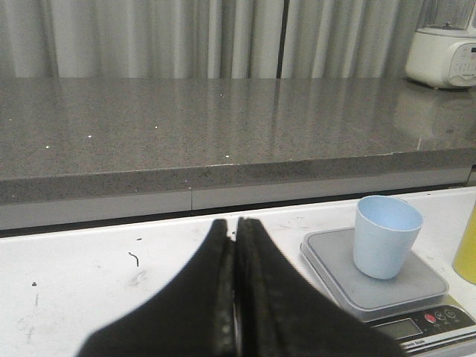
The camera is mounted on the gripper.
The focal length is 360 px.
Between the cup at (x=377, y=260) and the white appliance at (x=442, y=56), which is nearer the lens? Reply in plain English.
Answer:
The cup sits closer.
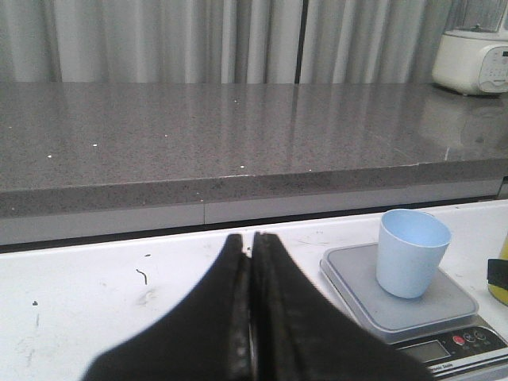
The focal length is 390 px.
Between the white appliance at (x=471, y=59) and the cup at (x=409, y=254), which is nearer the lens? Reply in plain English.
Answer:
The cup sits closer.
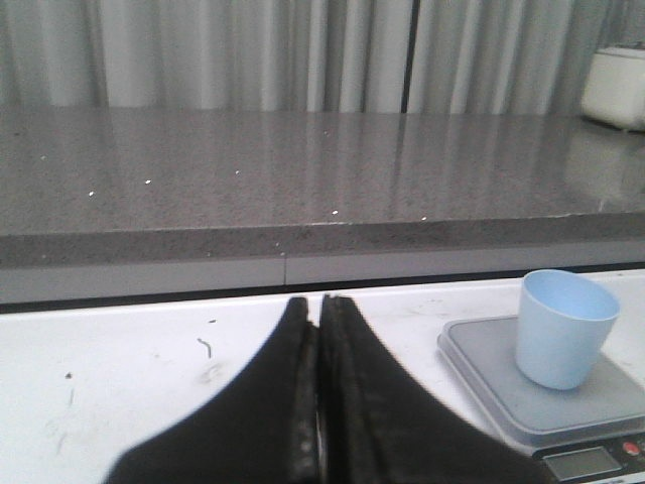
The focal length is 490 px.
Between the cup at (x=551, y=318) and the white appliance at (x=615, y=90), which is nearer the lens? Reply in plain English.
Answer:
The cup sits closer.
